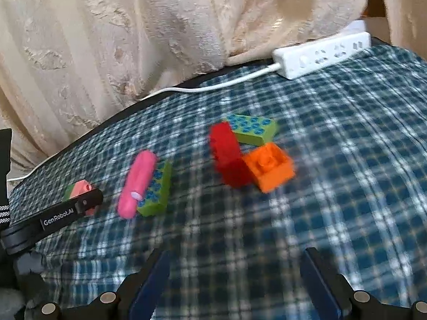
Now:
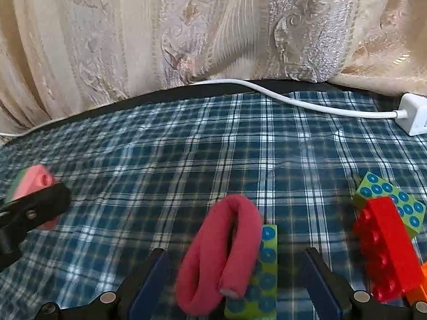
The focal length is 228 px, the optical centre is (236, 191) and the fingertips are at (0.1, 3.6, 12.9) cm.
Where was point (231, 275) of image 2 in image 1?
[135, 186]
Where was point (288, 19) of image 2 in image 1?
[174, 37]
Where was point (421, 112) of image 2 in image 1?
[288, 58]
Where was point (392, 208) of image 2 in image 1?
[225, 126]
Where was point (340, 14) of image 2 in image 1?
[201, 20]
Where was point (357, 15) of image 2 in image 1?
[217, 13]
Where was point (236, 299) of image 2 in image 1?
[141, 199]
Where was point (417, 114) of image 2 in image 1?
[285, 61]
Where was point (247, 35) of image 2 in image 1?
[156, 57]
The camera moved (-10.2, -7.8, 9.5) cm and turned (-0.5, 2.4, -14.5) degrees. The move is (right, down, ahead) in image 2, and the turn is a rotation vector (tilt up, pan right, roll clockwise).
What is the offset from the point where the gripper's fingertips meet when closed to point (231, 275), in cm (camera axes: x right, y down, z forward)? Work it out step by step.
In image 1: (135, 186)
Lens distortion: too large to triangulate
Depth by eye ≈ 11.4 cm
Right of the camera ≈ -0.3 cm
Down from the camera ≈ 4.4 cm
Offset = (right, down, depth) - fingertips = (-0.3, 4.4, 11.4) - (0.1, 3.6, 12.9) = (-0.4, 0.8, -1.5) cm
Is that point where the fingertips would close? yes
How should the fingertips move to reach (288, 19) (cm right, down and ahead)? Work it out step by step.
In image 1: (174, 37)
Lens distortion: too large to triangulate
Depth by eye ≈ 18.9 cm
Right of the camera ≈ 5.6 cm
Down from the camera ≈ -18.5 cm
Offset = (right, down, depth) - fingertips = (5.6, -18.5, 18.9) - (0.1, 3.6, 12.9) = (5.5, -22.1, 6.0) cm
Is that point where the fingertips would close? no
